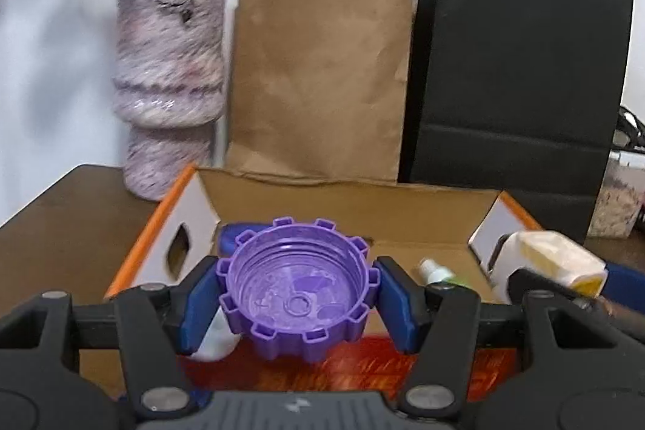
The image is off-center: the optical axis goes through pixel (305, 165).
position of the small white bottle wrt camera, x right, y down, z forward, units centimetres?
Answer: 11.9, 10.2, 37.4
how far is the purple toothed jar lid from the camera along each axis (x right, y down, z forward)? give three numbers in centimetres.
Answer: 0.0, 4.5, 14.6
